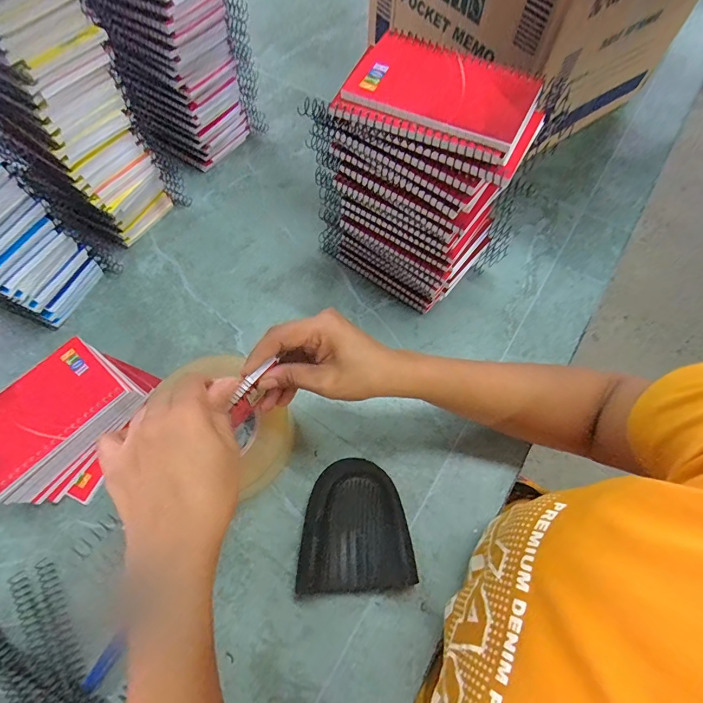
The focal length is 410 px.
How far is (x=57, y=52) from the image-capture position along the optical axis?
0.359 m

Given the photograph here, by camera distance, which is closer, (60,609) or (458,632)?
(458,632)

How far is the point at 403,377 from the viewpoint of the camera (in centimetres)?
31.3

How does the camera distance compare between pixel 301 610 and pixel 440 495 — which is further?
pixel 440 495

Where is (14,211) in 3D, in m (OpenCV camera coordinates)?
(-0.313, -0.130, 0.378)

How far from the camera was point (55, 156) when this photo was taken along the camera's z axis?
0.401 metres

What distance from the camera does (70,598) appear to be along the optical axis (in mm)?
351

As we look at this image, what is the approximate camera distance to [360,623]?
0.347 metres

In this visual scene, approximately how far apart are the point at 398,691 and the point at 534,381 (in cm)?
27.5

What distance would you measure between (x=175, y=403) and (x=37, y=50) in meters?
0.342

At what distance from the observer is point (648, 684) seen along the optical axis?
16.6cm

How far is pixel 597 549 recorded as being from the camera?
212 millimetres

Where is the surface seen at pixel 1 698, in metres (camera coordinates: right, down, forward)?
(-0.273, 0.271, 0.318)

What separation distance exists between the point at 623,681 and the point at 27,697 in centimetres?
41.5

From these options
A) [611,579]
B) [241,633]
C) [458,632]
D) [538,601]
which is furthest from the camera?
[241,633]

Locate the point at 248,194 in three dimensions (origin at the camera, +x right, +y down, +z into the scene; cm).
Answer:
(-13.7, -21.0, 54.4)

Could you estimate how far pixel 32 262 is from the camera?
1.347ft

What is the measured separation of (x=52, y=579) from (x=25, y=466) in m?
0.106

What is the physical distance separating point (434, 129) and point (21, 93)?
35.4 centimetres

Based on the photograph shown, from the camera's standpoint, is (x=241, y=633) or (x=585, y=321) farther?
(x=585, y=321)

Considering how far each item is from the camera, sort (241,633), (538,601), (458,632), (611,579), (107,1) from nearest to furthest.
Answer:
1. (611,579)
2. (538,601)
3. (458,632)
4. (241,633)
5. (107,1)

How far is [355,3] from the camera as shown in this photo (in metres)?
0.725

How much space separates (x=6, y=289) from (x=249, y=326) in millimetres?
232
